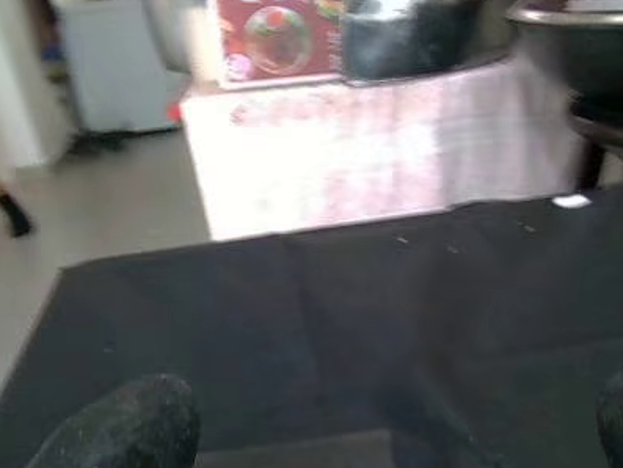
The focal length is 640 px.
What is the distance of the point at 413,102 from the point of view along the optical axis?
0.90m

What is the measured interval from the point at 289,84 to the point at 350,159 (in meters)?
0.14

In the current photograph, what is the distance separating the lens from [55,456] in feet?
0.24

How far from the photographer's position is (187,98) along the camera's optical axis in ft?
2.92

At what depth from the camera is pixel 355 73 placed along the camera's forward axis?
0.87 metres

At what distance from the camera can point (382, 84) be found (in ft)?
2.89

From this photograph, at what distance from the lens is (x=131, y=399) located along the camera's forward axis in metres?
0.09

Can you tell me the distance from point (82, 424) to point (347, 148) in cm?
86.9

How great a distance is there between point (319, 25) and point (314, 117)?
0.12 metres

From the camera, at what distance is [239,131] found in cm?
90.7

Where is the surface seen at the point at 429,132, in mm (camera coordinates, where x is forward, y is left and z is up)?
(928, -174, 147)

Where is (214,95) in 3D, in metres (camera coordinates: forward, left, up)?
(0.890, 0.130, 0.189)

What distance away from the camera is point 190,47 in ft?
3.03

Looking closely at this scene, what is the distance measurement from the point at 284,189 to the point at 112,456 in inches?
35.06

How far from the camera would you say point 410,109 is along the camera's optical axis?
0.91 metres

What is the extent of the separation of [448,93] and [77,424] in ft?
2.88

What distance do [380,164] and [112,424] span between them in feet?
2.92

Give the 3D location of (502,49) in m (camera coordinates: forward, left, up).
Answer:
(0.934, -0.283, 0.270)
